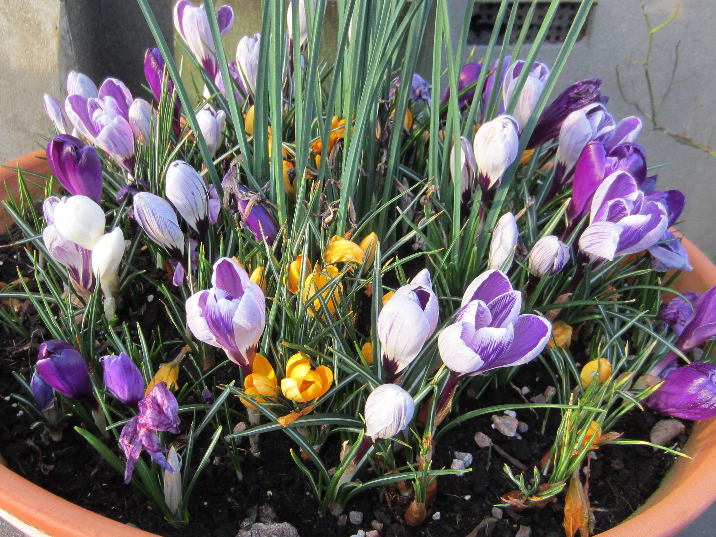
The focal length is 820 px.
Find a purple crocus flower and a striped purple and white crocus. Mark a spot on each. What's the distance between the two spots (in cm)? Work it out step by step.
Purple crocus flower: at (492, 328), depth ≈ 38.4 cm
Striped purple and white crocus: at (229, 313), depth ≈ 40.4 cm
Offset across the image ≈ 12.6 cm
Depth offset = 40.4 − 38.4 = 2.0 cm
Distance = √(offset across the image² + depth offset²) = √(12.6² + 2.0²) = 12.8 cm
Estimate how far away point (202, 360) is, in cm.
52.8
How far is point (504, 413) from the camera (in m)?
0.548
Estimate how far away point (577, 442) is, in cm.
46.7
